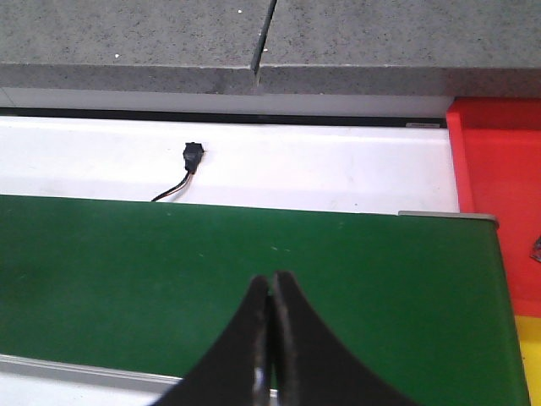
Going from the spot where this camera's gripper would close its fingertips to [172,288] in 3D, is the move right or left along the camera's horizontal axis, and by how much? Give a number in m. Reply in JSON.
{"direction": "left", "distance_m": 0.081}

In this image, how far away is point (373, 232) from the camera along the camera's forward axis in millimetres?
348

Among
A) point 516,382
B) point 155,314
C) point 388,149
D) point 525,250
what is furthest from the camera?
point 388,149

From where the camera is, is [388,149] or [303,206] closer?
[303,206]

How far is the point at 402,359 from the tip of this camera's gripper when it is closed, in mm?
212

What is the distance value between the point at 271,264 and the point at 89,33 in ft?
1.308

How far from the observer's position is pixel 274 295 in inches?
3.87

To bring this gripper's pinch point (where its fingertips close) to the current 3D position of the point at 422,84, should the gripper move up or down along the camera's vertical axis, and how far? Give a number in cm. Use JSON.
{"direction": "up", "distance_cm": 14.7}

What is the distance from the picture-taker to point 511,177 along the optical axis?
0.448m

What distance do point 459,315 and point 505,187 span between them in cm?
20.2

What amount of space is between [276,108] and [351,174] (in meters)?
0.130

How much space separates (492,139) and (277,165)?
24.7 cm

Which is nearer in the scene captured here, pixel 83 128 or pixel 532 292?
pixel 532 292

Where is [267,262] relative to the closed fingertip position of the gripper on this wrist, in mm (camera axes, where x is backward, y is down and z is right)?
(-226, 25, -3)

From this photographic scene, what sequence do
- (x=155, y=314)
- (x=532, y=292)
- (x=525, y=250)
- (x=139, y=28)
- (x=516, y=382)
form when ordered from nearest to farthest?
(x=516, y=382), (x=155, y=314), (x=532, y=292), (x=525, y=250), (x=139, y=28)

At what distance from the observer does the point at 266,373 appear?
2.78 inches

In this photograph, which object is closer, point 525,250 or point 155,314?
point 155,314

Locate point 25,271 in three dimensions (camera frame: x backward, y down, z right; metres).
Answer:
(-0.364, 0.068, -0.209)

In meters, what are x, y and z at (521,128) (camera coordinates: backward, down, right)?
(-0.480, -0.073, 0.291)

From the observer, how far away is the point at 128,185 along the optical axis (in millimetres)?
501

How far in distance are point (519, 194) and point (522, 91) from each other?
105mm

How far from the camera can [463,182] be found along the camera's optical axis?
41.2cm

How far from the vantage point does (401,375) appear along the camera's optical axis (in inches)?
11.17

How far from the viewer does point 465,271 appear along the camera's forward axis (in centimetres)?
32.1

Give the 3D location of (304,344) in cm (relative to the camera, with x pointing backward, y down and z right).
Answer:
(-7.7, 2.8, 0.7)

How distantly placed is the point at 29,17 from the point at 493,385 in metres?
0.671

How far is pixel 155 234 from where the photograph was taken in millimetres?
371
